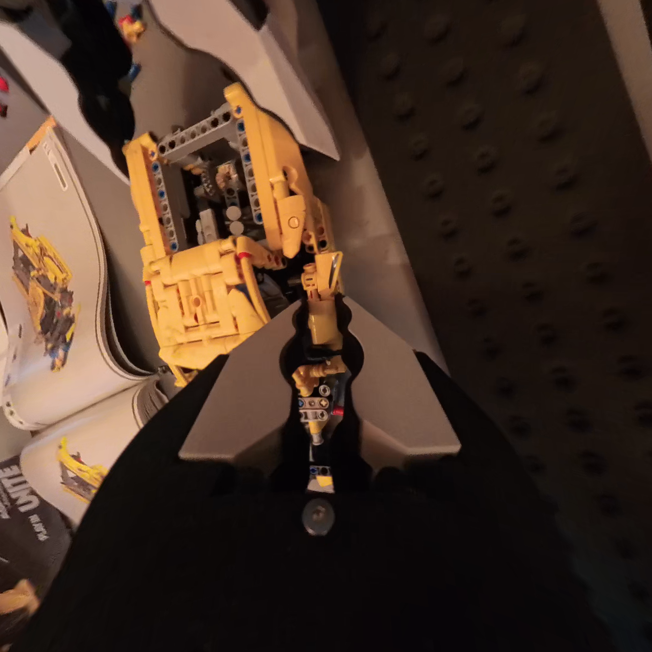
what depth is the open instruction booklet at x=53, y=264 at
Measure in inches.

About 10.9 in.

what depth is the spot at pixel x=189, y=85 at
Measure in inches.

About 7.9 in.

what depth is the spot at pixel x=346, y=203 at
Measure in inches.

About 6.9 in.

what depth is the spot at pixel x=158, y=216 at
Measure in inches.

About 6.6 in.

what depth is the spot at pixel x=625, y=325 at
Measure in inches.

About 4.6 in.

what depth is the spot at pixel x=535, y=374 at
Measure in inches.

About 5.3 in.

